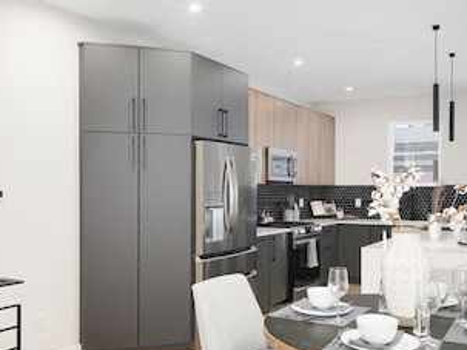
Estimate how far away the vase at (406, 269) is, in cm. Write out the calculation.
Edges: (405, 227), (405, 323)
Real size ≈ 38.4 cm
Size in the image = 323 − 227 = 96 px
Focal length ≈ 510 px
Depth = focal length × real size / size in the image = 510 × 38.4 / 96 = 204.0 cm
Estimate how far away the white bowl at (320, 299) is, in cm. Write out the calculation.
Edges: (307, 298), (337, 298)
Real size ≈ 13.8 cm
Size in the image = 337 − 307 = 30 px
Depth = focal length × real size / size in the image = 510 × 13.8 / 30 = 234.6 cm
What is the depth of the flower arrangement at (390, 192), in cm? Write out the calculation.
Edges: (393, 174), (393, 224)
Real size ≈ 21.0 cm
Size in the image = 224 − 174 = 50 px
Depth = focal length × real size / size in the image = 510 × 21.0 / 50 = 214.2 cm
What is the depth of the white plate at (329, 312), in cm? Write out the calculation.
Edges: (291, 304), (351, 310)
Real size ≈ 27.0 cm
Size in the image = √((351 − 291)² + (310 − 304)²) = 60 px
Depth = focal length × real size / size in the image = 510 × 27.0 / 60 = 229.5 cm
